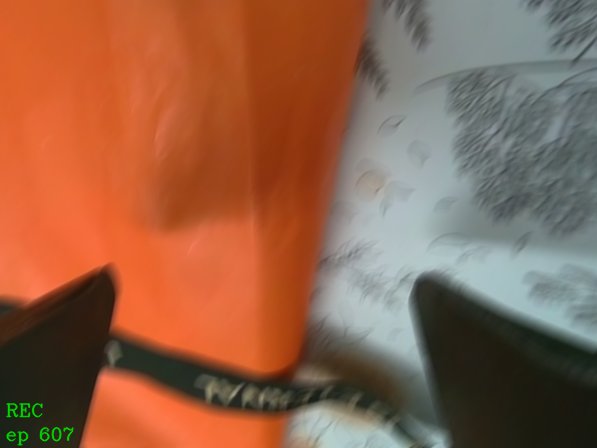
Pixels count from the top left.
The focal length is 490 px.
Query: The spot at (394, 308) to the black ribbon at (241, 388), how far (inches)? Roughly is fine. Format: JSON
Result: {"estimate_in": 3}
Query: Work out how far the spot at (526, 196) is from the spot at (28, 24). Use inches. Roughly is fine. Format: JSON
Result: {"estimate_in": 6}
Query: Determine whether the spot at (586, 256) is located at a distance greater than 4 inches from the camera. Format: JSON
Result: {"estimate": true}
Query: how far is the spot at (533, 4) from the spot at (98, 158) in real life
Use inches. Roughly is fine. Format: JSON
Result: {"estimate_in": 5}
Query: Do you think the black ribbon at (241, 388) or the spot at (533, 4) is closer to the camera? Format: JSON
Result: {"estimate": "spot at (533, 4)"}
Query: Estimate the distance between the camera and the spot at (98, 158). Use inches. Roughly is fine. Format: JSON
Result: {"estimate_in": 6}
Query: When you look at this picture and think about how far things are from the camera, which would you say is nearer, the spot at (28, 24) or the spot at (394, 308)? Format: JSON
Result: {"estimate": "spot at (28, 24)"}
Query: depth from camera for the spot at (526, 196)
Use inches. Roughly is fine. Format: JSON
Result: {"estimate_in": 6}
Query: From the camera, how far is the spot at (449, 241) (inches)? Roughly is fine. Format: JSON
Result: {"estimate_in": 6}
